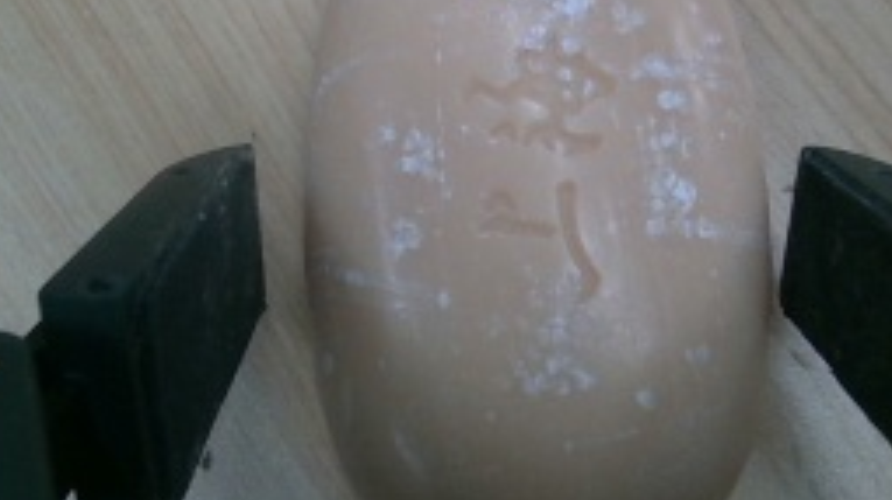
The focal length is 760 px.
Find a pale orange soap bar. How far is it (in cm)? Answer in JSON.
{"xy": [540, 232], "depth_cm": 8.5}
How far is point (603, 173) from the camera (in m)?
0.09
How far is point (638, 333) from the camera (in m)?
0.08
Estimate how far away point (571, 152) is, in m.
0.09
